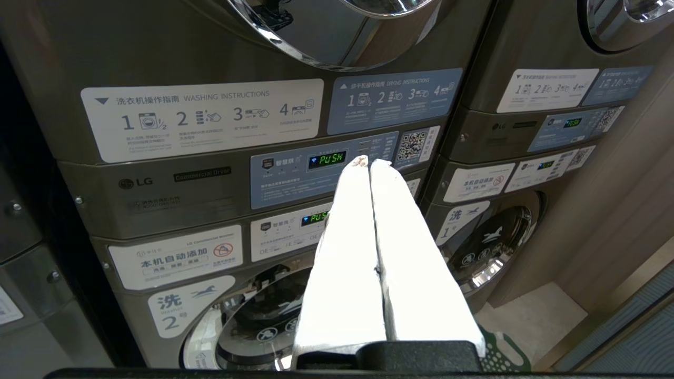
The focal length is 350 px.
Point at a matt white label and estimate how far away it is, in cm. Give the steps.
Pixel: (169, 120)
Edge pixels: (90, 125), (319, 116)
Apparent size = sqrt((319 - 90)**2 + (125 - 116)**2) = 229 px
Actual size ~ 28.3 cm
Distance from the camera = focal length * actual size / apparent size = 350 * 28.3 / 229 = 43.3 cm
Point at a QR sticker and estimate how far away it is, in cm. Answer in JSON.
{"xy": [413, 141], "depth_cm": 67.7}
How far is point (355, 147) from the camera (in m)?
0.594
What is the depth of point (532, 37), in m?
0.633
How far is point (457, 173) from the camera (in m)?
0.825
